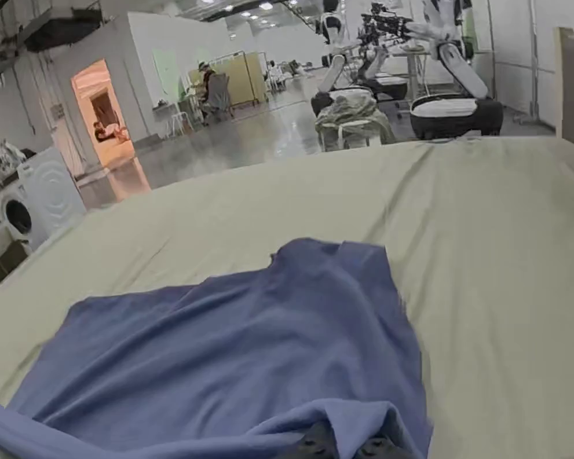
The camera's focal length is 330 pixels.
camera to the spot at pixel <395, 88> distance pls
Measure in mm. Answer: 4467 mm.
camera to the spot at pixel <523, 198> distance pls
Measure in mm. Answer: 527 mm.
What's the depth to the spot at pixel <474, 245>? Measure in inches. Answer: 17.2 in.
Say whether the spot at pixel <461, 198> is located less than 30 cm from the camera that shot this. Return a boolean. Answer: False
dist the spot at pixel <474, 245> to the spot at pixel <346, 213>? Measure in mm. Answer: 253 mm.
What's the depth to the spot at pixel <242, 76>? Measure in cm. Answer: 733.4 cm.
